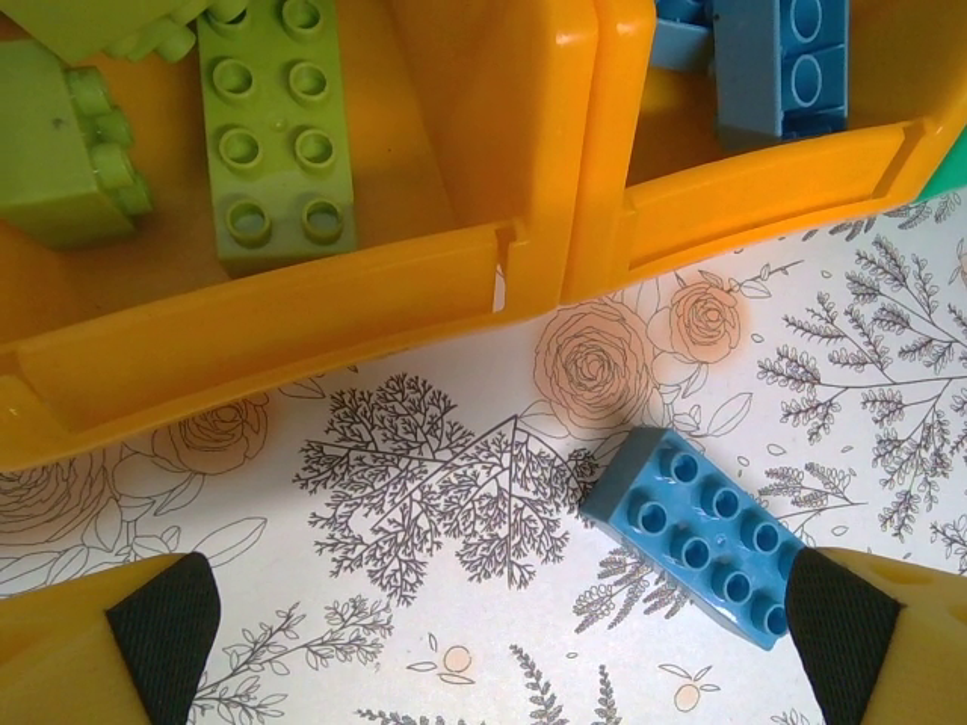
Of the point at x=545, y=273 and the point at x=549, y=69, the point at x=545, y=273 is lower.
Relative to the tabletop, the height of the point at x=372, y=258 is 4 cm.
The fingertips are 7 cm off the tabletop.
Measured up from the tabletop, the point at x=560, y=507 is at 0 cm.
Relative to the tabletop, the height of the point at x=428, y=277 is 4 cm.
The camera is 16 cm above the tabletop.
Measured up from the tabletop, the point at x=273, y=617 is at 0 cm.
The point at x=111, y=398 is 4 cm above the tabletop.
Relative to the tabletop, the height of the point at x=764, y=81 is 4 cm.
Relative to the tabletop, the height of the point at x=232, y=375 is 3 cm.
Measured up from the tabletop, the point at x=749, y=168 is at 4 cm.
